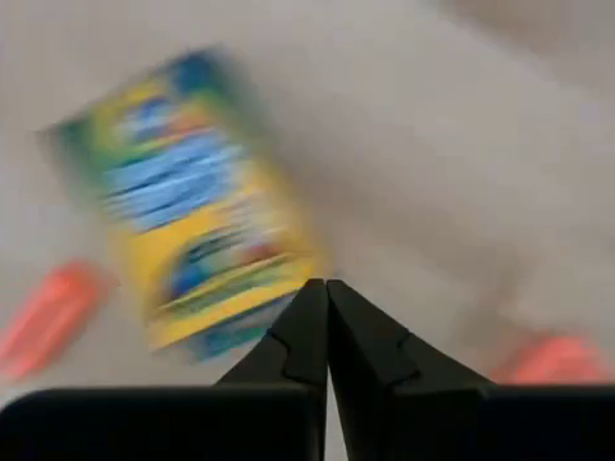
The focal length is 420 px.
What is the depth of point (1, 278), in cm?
19.4
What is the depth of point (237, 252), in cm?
15.4
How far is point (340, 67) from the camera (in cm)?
17.2
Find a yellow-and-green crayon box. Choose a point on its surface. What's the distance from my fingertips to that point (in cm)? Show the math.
Where the fingertips would meet: at (330, 301), depth: about 10.9 cm
Yellow-and-green crayon box: at (162, 146), depth: about 15.5 cm
Ahead = object depth - fingertip depth = 15.5 - 10.9 = 4.6 cm
Right of the fingertips: about -5.8 cm
Down from the fingertips: about -5.0 cm
Distance = sqrt(ahead^2 + right^2 + down^2) = sqrt(4.6^2 + (-5.8)^2 + (-5.0)^2) = 8.9 cm
